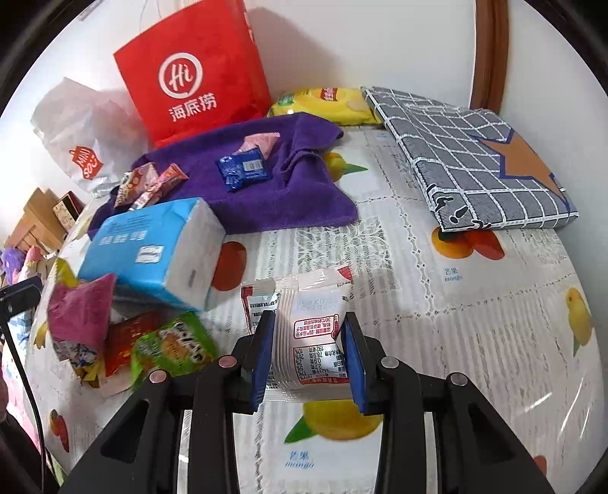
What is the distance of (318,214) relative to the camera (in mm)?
207

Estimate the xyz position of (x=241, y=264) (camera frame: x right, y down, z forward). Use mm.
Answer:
(-59, 5, 200)

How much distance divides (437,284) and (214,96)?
385 millimetres

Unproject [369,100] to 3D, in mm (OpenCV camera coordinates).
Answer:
(90, -232, 279)

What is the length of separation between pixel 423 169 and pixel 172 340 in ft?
0.83

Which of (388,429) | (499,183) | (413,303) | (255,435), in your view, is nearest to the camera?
(388,429)

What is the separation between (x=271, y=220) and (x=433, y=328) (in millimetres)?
162

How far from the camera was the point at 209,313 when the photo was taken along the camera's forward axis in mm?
176

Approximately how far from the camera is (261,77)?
312 mm

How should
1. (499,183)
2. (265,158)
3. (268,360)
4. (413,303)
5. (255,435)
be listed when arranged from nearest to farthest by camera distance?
(268,360), (255,435), (413,303), (499,183), (265,158)

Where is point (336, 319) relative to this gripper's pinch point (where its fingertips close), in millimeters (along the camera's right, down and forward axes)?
(12, -9, -25)

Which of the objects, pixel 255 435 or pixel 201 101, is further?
pixel 201 101

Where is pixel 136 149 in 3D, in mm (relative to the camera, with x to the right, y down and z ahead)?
(-345, -219, 336)

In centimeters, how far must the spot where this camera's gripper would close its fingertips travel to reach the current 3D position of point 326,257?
7.4

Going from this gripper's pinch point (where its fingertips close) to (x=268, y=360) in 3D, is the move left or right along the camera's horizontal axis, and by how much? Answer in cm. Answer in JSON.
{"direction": "left", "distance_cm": 1.8}

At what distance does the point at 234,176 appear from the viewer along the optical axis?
0.25m

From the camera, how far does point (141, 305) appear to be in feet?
0.59

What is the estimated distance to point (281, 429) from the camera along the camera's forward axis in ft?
0.39

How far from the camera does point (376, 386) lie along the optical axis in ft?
0.22

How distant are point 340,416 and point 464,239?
0.17 m

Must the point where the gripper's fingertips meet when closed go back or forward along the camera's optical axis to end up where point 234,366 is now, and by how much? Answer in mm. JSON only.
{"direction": "back", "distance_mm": 57}

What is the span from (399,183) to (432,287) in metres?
0.13

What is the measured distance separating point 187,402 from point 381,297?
0.461ft

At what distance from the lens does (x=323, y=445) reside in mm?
107

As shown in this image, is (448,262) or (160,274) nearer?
(160,274)

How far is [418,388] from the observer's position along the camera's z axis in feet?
0.20

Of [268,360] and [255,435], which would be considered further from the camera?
[255,435]
